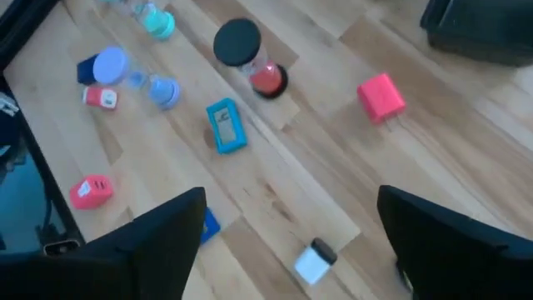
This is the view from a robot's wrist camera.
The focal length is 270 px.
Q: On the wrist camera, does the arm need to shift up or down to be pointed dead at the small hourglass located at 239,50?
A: up
